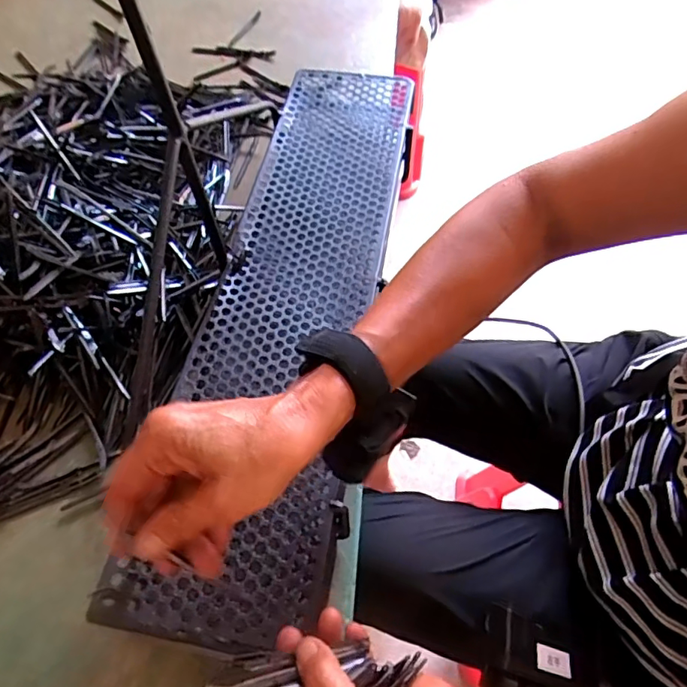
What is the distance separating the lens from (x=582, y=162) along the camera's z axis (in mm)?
301

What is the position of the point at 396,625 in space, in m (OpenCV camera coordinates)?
(0.051, 0.271, 0.489)

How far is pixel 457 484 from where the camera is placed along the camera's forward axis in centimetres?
100.1

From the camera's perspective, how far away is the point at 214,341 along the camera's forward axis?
42.6 centimetres

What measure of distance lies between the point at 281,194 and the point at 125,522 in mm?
355

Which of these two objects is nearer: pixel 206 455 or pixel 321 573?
pixel 206 455

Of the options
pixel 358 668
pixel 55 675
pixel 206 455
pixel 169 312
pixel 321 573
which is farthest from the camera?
pixel 169 312

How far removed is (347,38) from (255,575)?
29.03 inches

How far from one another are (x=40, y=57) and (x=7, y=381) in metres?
0.542

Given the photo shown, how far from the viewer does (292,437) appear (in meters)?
0.261

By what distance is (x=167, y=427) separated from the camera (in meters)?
0.250

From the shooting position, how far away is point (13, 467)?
452 mm

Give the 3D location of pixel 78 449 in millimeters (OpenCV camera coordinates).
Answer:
(-240, 96, 463)

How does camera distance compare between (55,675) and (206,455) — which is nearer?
(206,455)

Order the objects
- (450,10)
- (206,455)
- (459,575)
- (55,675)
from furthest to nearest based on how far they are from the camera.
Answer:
(450,10)
(459,575)
(55,675)
(206,455)

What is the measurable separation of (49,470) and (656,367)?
0.544 m

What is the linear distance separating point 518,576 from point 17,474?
0.451 meters

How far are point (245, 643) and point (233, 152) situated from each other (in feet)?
1.809

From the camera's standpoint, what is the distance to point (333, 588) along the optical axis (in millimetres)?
410

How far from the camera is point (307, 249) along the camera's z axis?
482 mm

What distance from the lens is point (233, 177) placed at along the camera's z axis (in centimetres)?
63.1

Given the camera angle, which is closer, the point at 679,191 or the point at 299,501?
the point at 679,191

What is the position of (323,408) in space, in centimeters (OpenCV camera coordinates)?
(-1.1, 3.5, 27.3)
